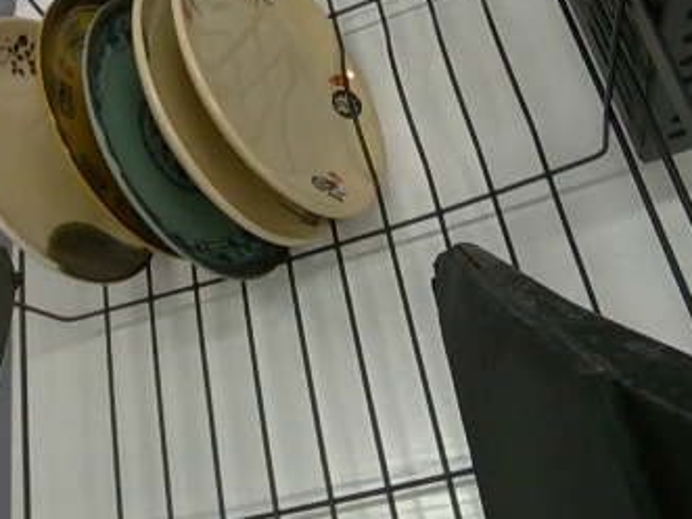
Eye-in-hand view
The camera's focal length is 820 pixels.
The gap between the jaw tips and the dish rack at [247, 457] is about 28 centimeters.
